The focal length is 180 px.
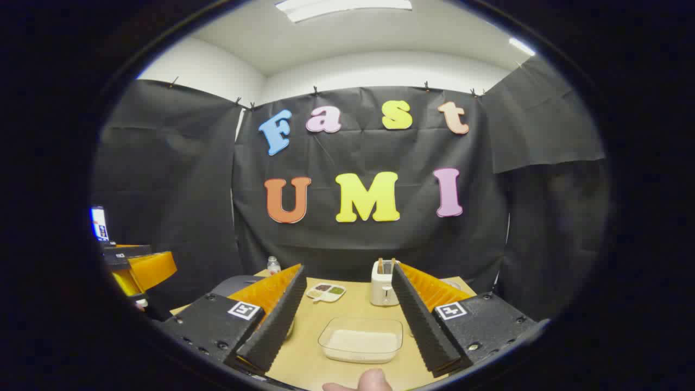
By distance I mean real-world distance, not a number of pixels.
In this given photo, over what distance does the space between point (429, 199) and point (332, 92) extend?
107.6 cm

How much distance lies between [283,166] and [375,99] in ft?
2.727

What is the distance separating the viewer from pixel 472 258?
81.9 centimetres

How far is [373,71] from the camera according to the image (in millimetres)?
1192

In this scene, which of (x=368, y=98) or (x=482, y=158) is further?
(x=368, y=98)

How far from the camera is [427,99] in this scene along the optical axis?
1.003 m

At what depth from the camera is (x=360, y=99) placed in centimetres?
105.2

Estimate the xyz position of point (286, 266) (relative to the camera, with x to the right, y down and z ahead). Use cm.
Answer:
(-38.5, 48.7, 98.1)

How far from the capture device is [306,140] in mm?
1046

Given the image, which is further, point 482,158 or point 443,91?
point 443,91

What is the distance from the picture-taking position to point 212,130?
0.834 m

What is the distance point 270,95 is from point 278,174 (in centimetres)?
122.2

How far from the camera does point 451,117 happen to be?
3.126ft

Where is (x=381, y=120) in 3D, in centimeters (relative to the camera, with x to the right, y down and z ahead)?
(22.1, -58.7, 103.1)

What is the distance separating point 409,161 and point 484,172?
52.1 cm

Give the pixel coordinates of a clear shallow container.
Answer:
(361, 339)

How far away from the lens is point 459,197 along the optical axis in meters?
0.885
